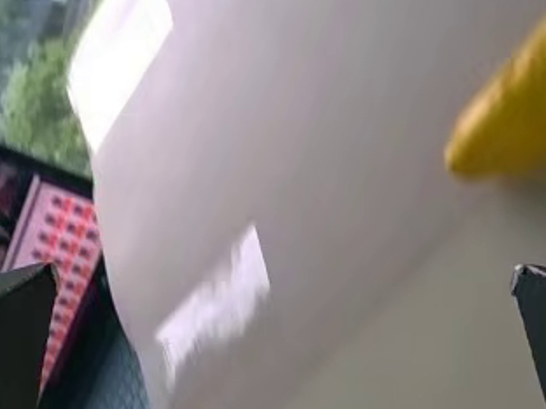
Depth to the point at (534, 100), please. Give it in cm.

Somewhere near 16.2 cm.

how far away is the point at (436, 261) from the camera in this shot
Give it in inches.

It's roughly 7.4 in from the lens.

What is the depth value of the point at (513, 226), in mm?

About 172 mm from the camera.

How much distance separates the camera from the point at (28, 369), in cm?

That's 8.8 cm.

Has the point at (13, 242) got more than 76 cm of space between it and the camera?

No.

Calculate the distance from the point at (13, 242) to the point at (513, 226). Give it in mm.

Estimated: 431 mm.

